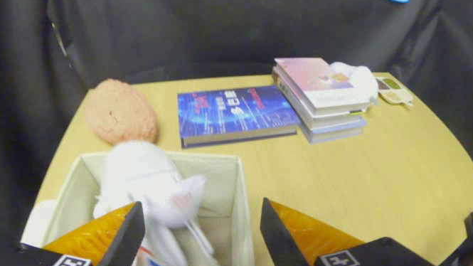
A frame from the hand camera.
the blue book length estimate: 10.3 in
